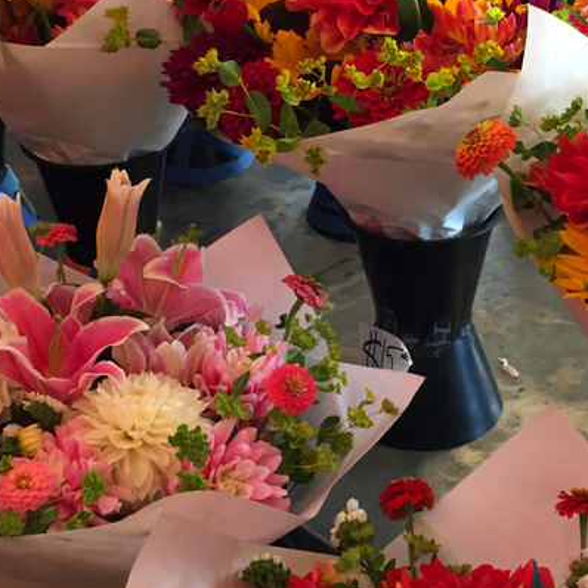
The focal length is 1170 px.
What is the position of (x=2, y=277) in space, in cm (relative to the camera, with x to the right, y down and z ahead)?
(-23, -1, 97)

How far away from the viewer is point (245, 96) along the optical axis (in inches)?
43.8

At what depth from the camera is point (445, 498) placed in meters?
0.76

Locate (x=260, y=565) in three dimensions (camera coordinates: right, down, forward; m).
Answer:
(-0.02, 0.17, 0.73)

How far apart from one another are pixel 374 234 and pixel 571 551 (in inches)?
23.1

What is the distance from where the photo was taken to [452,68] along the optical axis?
1048 mm

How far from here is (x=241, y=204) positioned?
1864mm

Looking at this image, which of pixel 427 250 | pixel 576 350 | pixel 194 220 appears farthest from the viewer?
pixel 194 220

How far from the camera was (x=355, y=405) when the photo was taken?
90 cm

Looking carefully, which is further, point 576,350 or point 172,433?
point 576,350

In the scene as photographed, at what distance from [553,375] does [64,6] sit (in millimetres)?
737

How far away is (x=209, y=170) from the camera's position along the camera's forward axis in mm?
1914

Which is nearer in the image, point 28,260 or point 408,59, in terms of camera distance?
point 28,260

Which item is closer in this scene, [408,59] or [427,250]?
[408,59]

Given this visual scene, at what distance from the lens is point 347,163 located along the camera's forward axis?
3.67 feet

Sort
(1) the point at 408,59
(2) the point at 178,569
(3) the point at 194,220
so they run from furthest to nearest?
(3) the point at 194,220
(1) the point at 408,59
(2) the point at 178,569

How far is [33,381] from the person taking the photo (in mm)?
829

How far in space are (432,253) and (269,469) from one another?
1.67ft

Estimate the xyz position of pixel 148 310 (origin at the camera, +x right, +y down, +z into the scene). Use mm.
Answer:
(-108, 12, 890)

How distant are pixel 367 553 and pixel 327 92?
502 mm

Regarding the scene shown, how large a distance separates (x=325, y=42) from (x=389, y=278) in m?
0.31

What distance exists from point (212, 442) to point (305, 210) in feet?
3.51

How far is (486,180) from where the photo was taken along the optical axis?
3.89 feet
